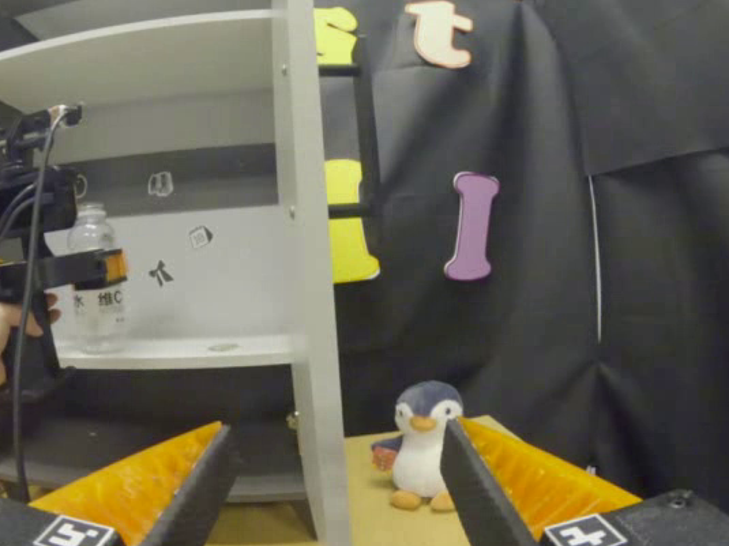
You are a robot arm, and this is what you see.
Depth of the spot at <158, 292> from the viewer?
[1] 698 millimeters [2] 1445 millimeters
1
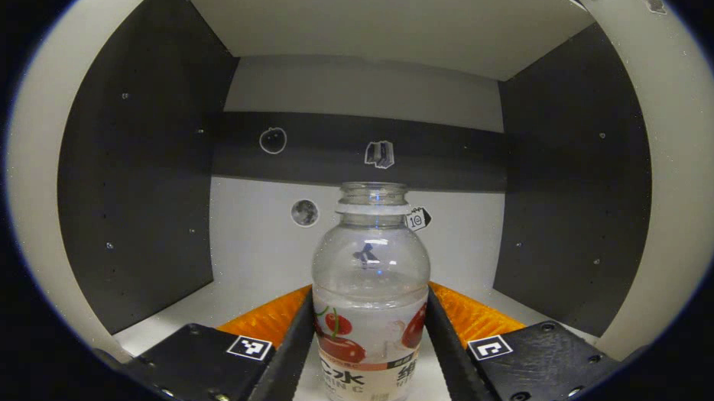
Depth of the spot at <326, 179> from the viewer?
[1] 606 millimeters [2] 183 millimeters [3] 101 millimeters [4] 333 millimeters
4
